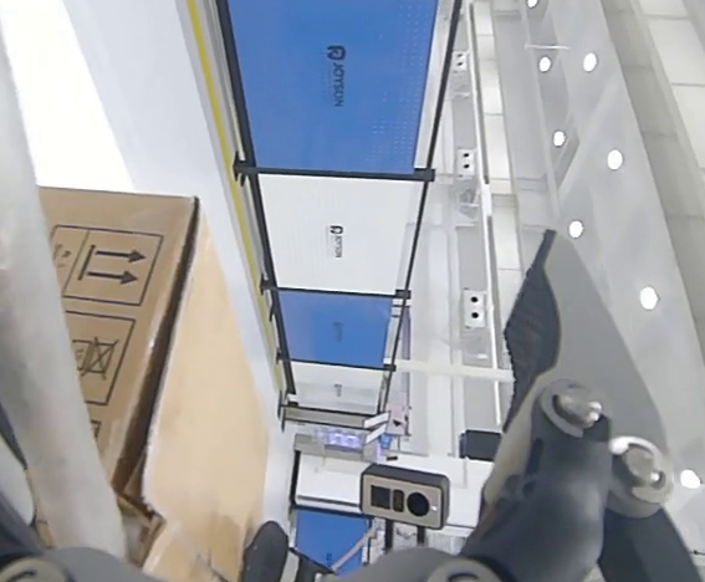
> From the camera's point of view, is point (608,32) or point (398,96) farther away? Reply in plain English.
My answer is point (608,32).
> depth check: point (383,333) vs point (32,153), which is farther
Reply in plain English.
Point (383,333) is the more distant one.
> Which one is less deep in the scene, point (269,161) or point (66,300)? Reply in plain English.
Pretty sure it's point (66,300).
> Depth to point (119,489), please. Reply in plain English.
The depth is 0.19m.
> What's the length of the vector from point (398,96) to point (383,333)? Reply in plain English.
Estimated: 2.48m.
